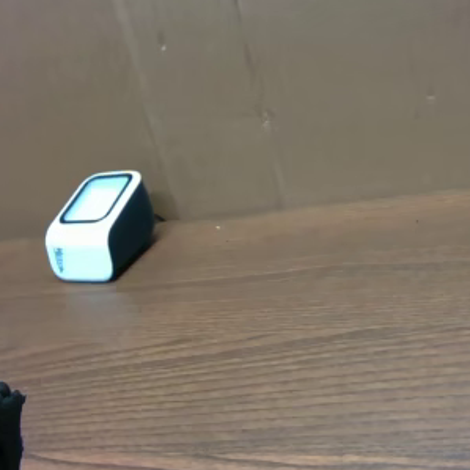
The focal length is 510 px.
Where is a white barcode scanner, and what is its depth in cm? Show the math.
Pixel: (98, 236)
Endpoints: (49, 226), (153, 226)
Span in the image = 153 - 49 = 104 px
Real span ≈ 11.6 cm
Depth = focal length · real span / span in the image = 510 · 11.6 / 104 = 56.9 cm
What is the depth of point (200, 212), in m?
0.694
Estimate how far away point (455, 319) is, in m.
0.395
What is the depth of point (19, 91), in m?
0.667
